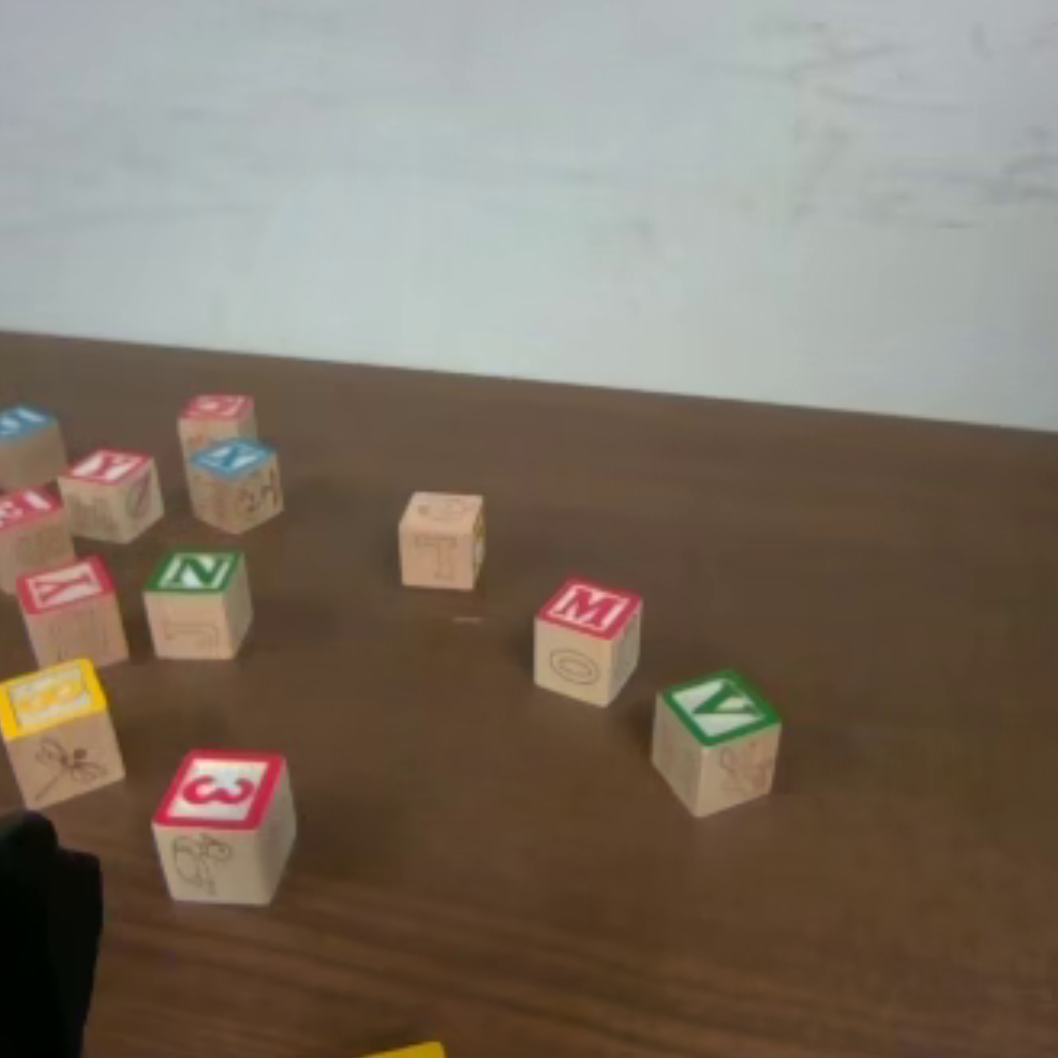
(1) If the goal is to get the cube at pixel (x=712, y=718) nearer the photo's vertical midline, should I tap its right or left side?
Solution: Right
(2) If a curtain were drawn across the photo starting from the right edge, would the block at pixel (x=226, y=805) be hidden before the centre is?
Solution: No
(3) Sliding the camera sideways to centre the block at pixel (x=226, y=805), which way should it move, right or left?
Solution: Left
